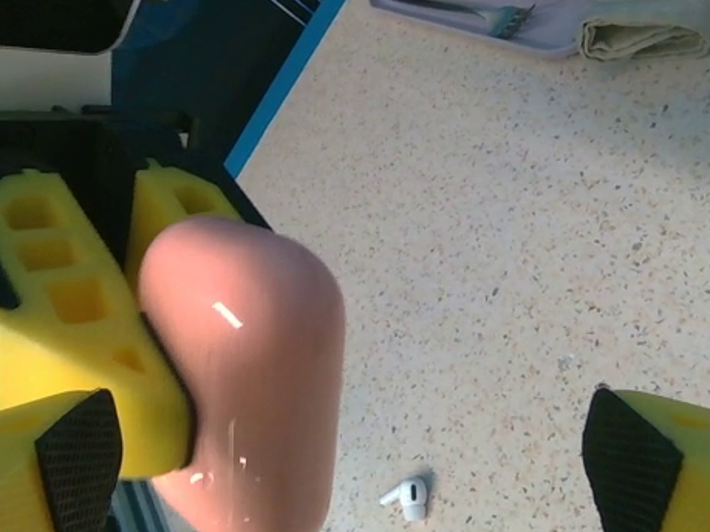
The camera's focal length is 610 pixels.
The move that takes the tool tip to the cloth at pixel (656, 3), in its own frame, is 17.1 cm to the right, 2.1 cm up and 27.6 cm forward.
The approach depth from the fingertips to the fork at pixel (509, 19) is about 39.9 cm.
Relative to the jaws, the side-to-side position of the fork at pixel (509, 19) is 12.4 cm to the right.
